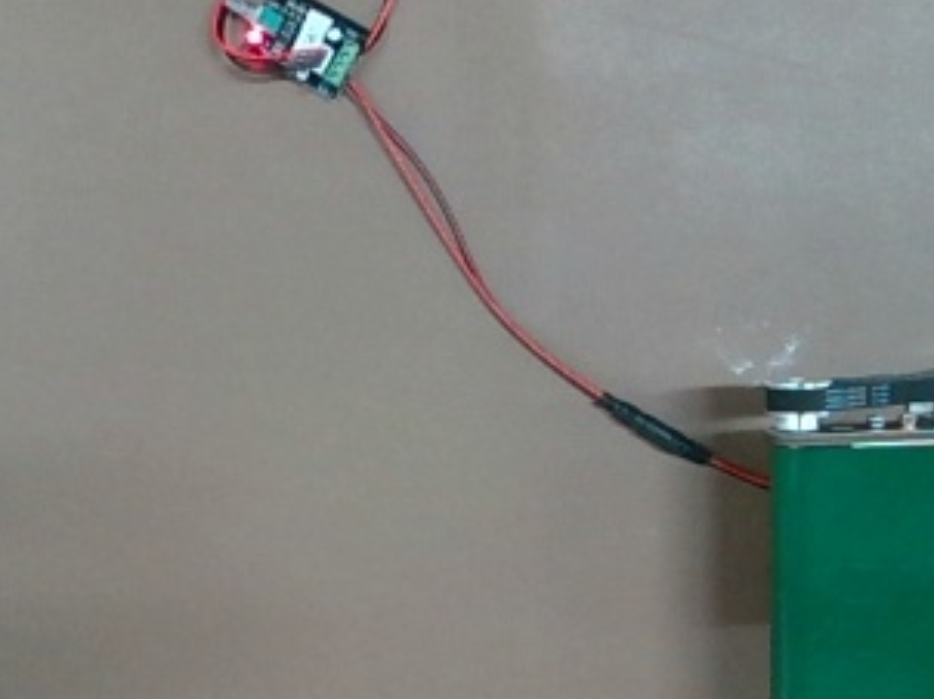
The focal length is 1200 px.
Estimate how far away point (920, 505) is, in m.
0.507
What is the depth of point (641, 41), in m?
0.554
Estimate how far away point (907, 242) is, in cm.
56.4
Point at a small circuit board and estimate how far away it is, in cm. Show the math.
Position in the image: (320, 44)
Edges: (255, 12), (355, 68)
Size in pixels = √((355 - 255)² + (68 - 12)²) = 115 px
True size ≈ 5.1 cm
Depth = focal length × true size / size in pixels = 1200 × 5.1 / 115 = 53.2 cm
